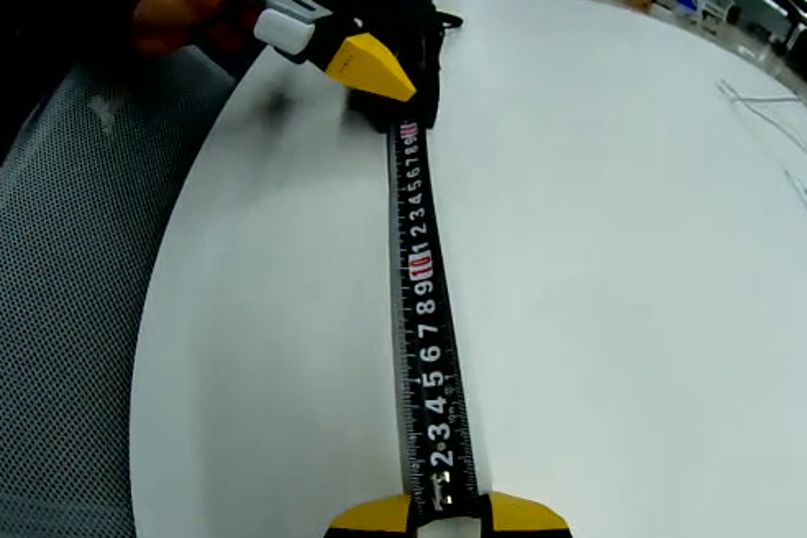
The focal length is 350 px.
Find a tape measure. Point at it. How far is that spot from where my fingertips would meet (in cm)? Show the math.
Where the fingertips would meet: at (461, 480), depth ≈ 12.5 cm
Tape measure: at (433, 414), depth ≈ 11.7 cm
Forward = object depth - fingertip depth = 11.7 - 12.5 = -0.8 cm
Right of the fingertips ≈ -1.0 cm
Down from the fingertips ≈ -3.0 cm
Straight-line distance = √(forward² + right² + down²) = √((-0.8)² + (-1.0)² + (-3.0)²) = 3.3 cm
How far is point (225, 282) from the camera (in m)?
0.16
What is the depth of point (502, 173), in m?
0.18
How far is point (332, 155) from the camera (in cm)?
18.8
